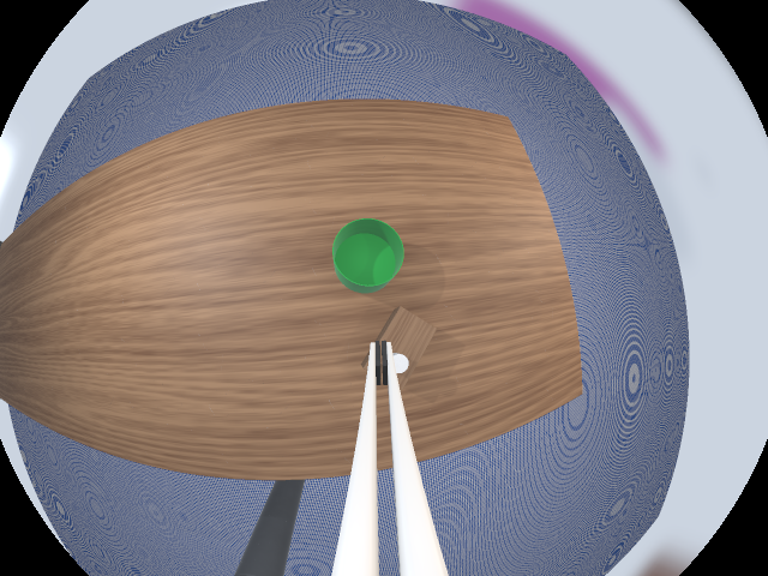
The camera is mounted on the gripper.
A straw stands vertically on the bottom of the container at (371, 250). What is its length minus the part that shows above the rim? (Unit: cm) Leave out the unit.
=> 4.4
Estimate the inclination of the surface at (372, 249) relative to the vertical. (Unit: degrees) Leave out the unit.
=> 90
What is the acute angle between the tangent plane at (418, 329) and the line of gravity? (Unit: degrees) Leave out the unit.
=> 90
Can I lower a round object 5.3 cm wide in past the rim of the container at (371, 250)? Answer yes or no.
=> yes
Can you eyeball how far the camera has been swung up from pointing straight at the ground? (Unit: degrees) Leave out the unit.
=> 14
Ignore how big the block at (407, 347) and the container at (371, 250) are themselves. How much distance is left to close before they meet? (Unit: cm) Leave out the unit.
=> 3.2
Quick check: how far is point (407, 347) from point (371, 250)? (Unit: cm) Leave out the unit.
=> 13.7
